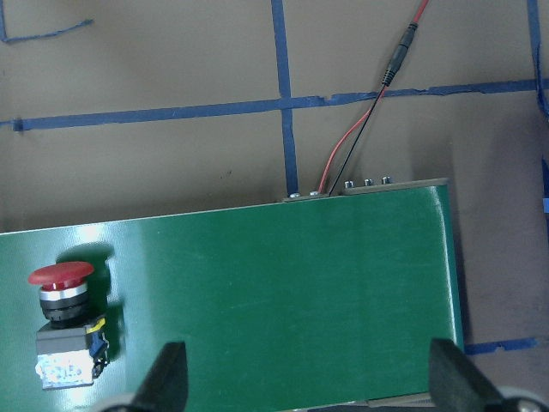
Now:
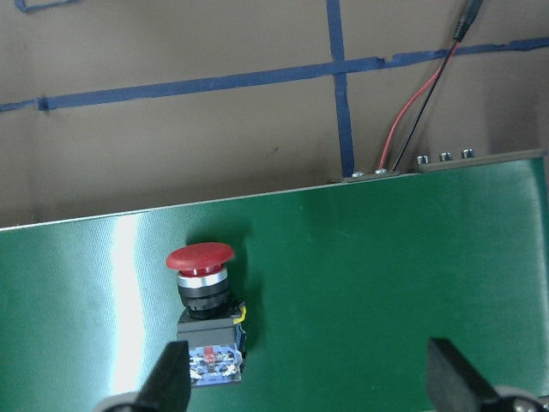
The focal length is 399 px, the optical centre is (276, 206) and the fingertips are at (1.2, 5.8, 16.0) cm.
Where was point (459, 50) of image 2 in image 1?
[387, 93]
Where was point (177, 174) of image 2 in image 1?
[139, 192]
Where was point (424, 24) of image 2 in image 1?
[358, 70]
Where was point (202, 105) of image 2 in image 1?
[164, 131]
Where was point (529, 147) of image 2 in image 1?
[441, 176]
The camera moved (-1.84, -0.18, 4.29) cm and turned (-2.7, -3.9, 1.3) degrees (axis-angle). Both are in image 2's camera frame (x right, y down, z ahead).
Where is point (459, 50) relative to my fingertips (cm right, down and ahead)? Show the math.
In image 1: (387, 93)
Lens distortion: small
Corrected for the turn = (387, 93) rotated by (2.7, 3.9, -1.3) degrees = (416, 67)
Disparity in x = 416 - 459 = -43 px
Pixels from centre = 416 - 276 = 140 px
Depth = (focal length · move right - pixels from centre · move ahead) / disparity = (399 · (-1.84) - 140 · 4.29) / (-43) = (-734.16 - 600.6) / (-43) = -1334.76 / (-43) = 31.0 cm
Right of the camera = (x - centre x) · depth / focal length = (459 - 276) · 31.0 / 399 = 14.2 cm
Down from the camera = (y - centre y) · depth / focal length = (50 - 206) · 31.0 / 399 = -12.1 cm
From the fingertips = (right, down, depth) - fingertips = (14.2, -12.1, 31.0) - (1.2, 5.8, 16.0) = (13.0, -17.9, 15.0) cm
Between the fingers? no
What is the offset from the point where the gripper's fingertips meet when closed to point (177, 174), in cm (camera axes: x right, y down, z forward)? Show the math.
In image 1: (139, 192)
Lens distortion: small
Corrected for the turn = (139, 192) rotated by (2.7, 3.9, -1.3) degrees = (168, 176)
Disparity in x = 168 - 177 = -9 px, too small to triangulate
Depth by eye ≈ 31.7 cm
Right of the camera = (x - centre x) · depth / focal length = (177 - 276) · 31.7 / 399 = -7.9 cm
Down from the camera = (y - centre y) · depth / focal length = (174 - 206) · 31.7 / 399 = -2.5 cm
From the fingertips = (right, down, depth) - fingertips = (-7.9, -2.5, 31.7) - (1.2, 5.8, 16.0) = (-9.1, -8.3, 15.7) cm
Between the fingers? no
